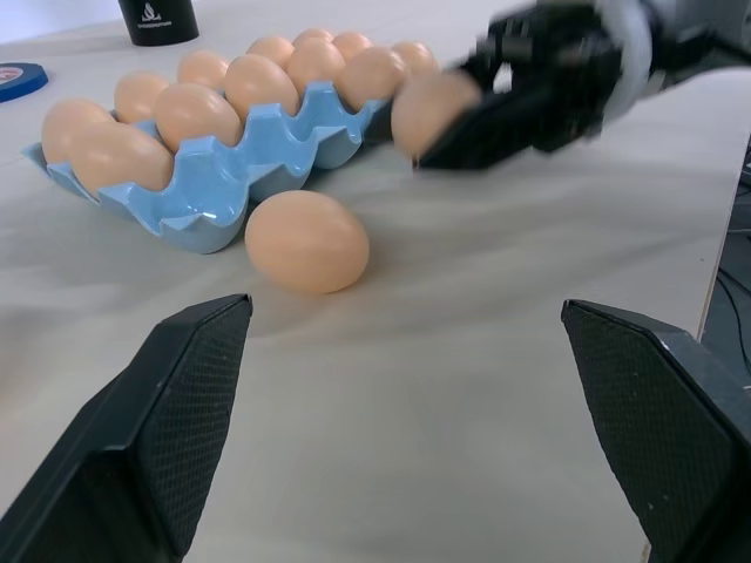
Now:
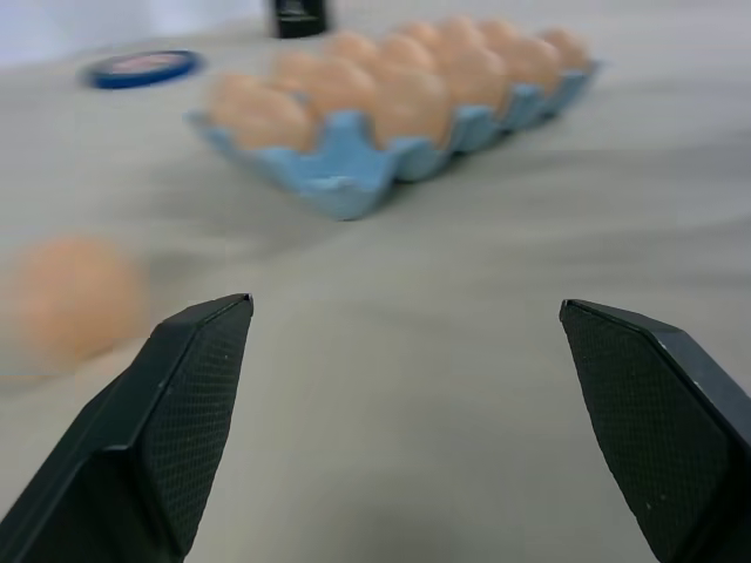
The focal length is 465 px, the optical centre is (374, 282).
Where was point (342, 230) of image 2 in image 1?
[209, 263]
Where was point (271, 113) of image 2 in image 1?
[115, 147]
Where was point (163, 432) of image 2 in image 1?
on the gripper
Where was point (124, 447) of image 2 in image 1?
on the gripper
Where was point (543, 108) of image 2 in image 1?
hidden
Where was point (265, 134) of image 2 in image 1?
[111, 170]
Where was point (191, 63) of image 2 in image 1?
[37, 79]
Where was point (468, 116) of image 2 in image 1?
[327, 136]
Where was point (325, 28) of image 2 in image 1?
[194, 33]
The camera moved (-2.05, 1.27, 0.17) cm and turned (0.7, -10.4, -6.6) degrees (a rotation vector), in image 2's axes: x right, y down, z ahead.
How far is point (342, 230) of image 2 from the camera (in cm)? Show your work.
Same point in image 1: (209, 263)
Lens distortion: small
Corrected for the turn = (209, 263) rotated by (-0.7, 10.4, 6.6) degrees = (302, 256)
Shift in x = 302 − 342 = -40 px
Pixels from centre = 302 − 374 = -72 px
Depth = (focal length × move right − pixels from centre × move ahead) ÷ shift = (465 × (-2.05) − (-72) × 0.17) ÷ (-40) = (-953.25 − (-12.24)) ÷ (-40) = -941.01 ÷ (-40) = 23.5 cm
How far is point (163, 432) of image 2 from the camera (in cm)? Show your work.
Same point in image 1: it moves with the camera, so can't triangulate
Depth by eye ≈ 6.2 cm
